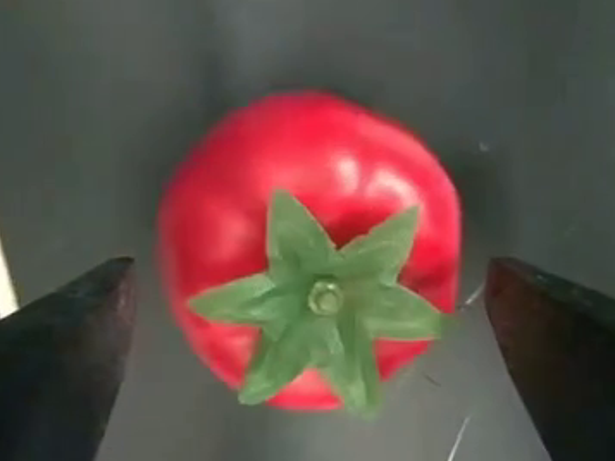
Tell me the horizontal and vertical moves to align the end effector with the green stalk located at column 310, row 238.
=> 0.4 cm left and 1.3 cm up should do it.
Camera distance of the green stalk located at column 310, row 238?
=> About 10.2 cm from the camera.
